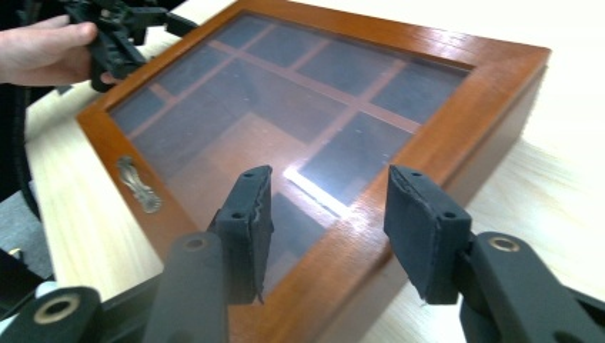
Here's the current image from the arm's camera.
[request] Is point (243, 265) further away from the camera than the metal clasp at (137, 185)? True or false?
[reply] false
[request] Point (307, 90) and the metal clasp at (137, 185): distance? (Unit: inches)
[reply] about 4.7 inches
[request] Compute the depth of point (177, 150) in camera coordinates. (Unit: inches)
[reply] about 7.9 inches
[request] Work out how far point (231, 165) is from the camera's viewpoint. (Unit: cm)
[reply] about 18.2 centimeters
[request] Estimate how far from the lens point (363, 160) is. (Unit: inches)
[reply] about 6.2 inches
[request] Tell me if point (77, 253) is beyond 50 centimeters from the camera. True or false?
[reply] false
